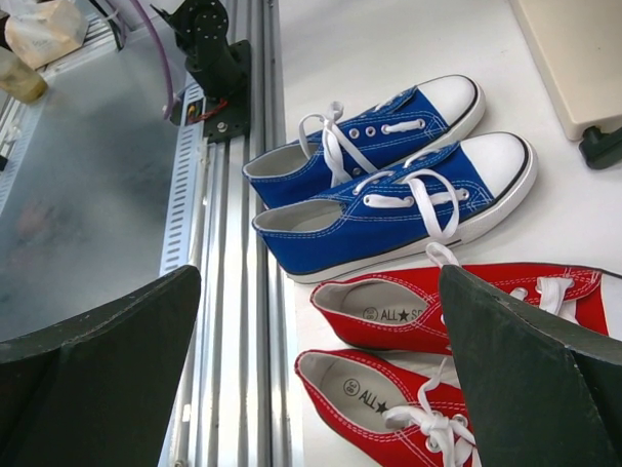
Question: Please estimate the fingertips' distance from the red sneaker near [404, 418]. Give it in millimetres. No need to be exact.
Answer: 166 millimetres.

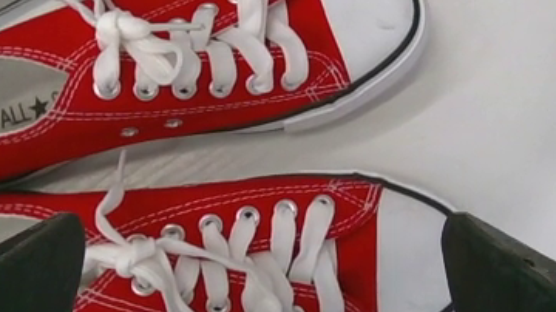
Question: Please estimate the fingertips' distance from the red sneaker near [284, 37]. Give it in millimetres. No need to be exact.
Answer: 131 millimetres.

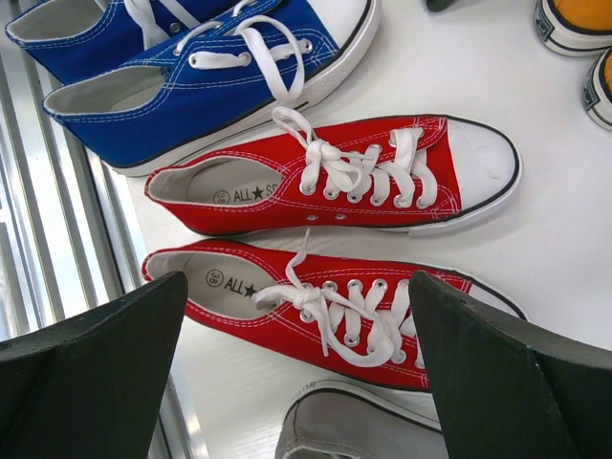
Question: Please estimate the fingertips' distance from the red sneaker near [427, 174]. Give it in millimetres. No need to be exact.
Answer: 137 millimetres.

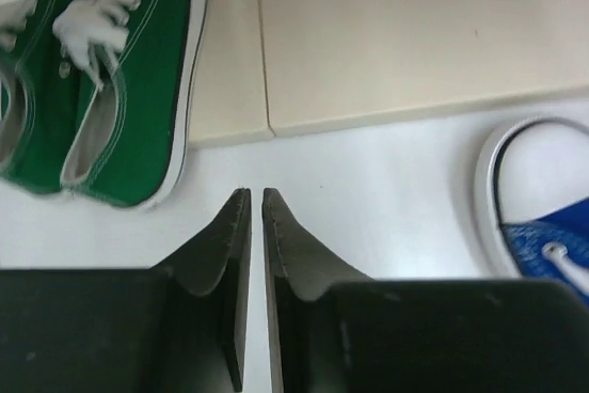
Question: Please estimate the fingertips' distance from the green shoe near [132, 35]. Give it in millimetres. No need to be exact.
Answer: 176 millimetres.

